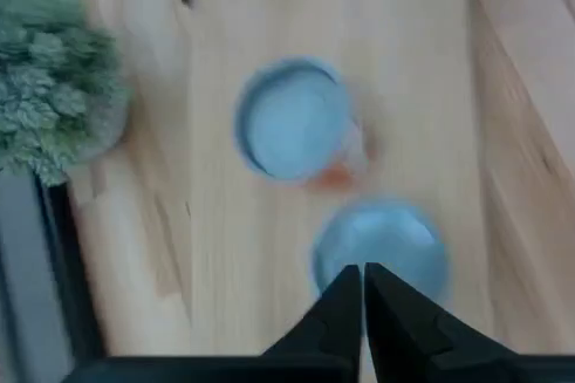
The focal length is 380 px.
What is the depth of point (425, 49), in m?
0.229
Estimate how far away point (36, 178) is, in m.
0.358
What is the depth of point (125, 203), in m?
0.345
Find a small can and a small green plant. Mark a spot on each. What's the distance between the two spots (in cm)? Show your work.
Small can: at (296, 128), depth ~ 19.7 cm
Small green plant: at (34, 75), depth ~ 24.5 cm
Gap in the image plane ~ 18.1 cm
Depth gap = 24.5 - 19.7 = 4.8 cm
Total distance = sqrt(gap in the image plane**2 + depth gap**2) = sqrt(18.1**2 + 4.8**2) = 18.7 cm
